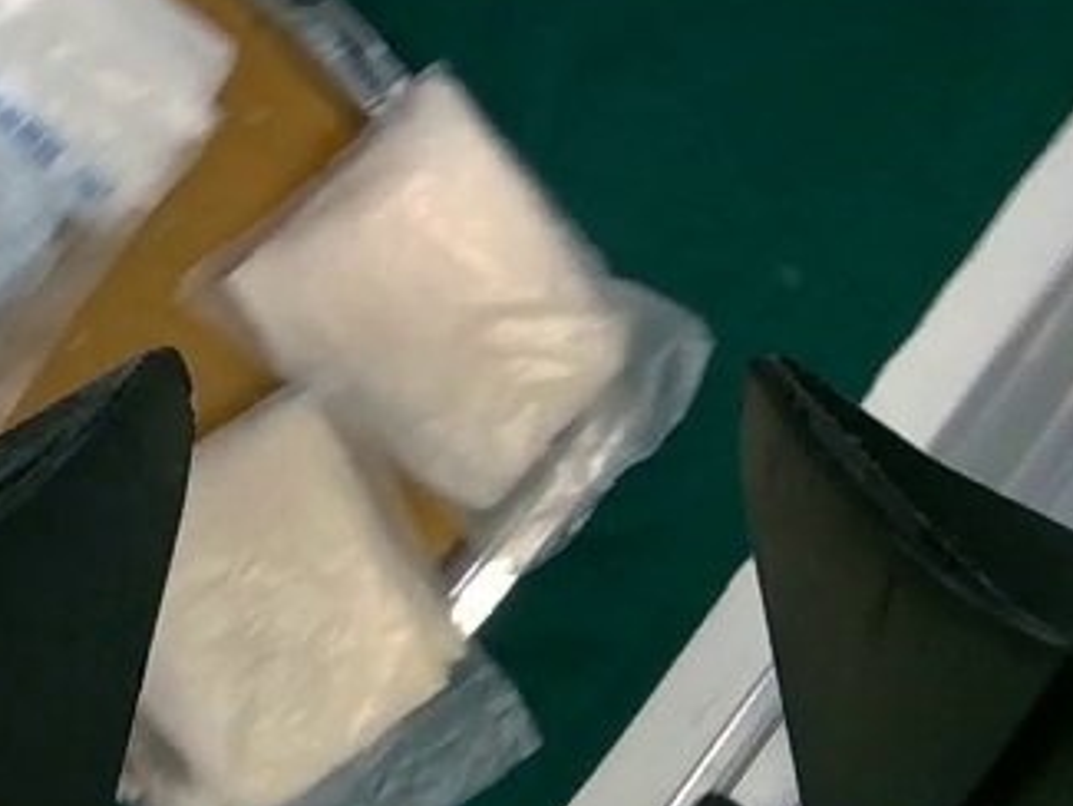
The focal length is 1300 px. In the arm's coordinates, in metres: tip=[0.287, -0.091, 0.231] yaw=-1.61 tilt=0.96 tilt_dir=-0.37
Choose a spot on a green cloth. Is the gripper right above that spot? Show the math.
Green cloth: pixel (777, 61)
Where the gripper would land: (157, 293)
Offset right in the picture ~ 0.200 m
Offset up in the picture ~ 0.075 m
Picture right, in the arm's axes = (cos(yaw), sin(yaw)) = (cos(-1.61), sin(-1.61)) = (-0.039, -0.999)
Picture up, in the arm's axes = (-sin(yaw), cos(yaw)) = (0.999, -0.039)
Move = offset right * picture right + offset up * picture up = 0.200 * (-0.039, -0.999) + 0.075 * (0.999, -0.039) = (0.067, -0.203) m
Goal = tip + move = (0.287, -0.091) + (0.067, -0.203) = (0.354, -0.294) m
Length of the move = sqrt(0.067**2 + (-0.203)**2) = 0.214 m
Lined up (within 0.02 m)? 0.214 >= 0.02, so no
